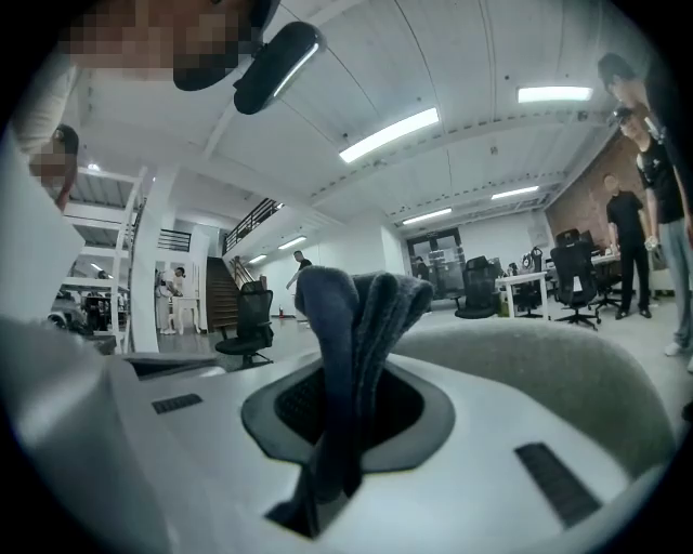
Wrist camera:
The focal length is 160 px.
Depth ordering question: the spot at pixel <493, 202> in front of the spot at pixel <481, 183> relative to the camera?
no
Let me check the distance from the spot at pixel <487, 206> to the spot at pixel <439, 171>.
2.39 m
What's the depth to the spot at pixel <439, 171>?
2.72 m
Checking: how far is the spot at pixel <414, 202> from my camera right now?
3.93 m
